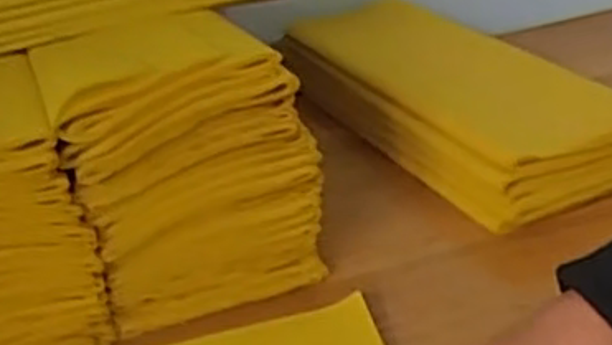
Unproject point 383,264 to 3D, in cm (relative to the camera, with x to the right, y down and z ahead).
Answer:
(4.4, 5.2, 55.6)

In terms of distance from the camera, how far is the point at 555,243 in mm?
560

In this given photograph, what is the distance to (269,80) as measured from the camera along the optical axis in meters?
0.494

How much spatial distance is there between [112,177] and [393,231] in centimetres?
18.1

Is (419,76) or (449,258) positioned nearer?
(449,258)

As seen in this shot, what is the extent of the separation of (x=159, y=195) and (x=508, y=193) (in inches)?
7.63

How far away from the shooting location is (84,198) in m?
0.487

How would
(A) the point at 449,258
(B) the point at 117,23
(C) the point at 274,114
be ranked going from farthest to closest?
(B) the point at 117,23 → (A) the point at 449,258 → (C) the point at 274,114

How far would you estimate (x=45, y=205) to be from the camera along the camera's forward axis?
0.477m

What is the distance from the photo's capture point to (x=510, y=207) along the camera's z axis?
553 millimetres

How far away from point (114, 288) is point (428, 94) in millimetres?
245

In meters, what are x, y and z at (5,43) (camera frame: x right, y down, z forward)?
(-0.187, -0.080, 0.615)

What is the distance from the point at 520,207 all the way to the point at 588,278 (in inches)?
9.31

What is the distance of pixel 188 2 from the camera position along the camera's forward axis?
25.14 inches

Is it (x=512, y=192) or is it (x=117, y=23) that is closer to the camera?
(x=512, y=192)

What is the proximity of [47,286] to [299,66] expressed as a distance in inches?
12.89

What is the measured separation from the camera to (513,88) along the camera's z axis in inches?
24.47

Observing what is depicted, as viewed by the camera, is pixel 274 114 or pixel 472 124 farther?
pixel 472 124

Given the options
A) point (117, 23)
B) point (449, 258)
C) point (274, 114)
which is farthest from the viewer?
point (117, 23)

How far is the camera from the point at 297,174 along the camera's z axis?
52.2cm

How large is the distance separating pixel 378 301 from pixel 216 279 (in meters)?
0.088

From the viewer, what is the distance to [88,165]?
0.482 metres

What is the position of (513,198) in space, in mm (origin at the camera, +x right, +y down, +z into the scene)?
(116, 15, 551)
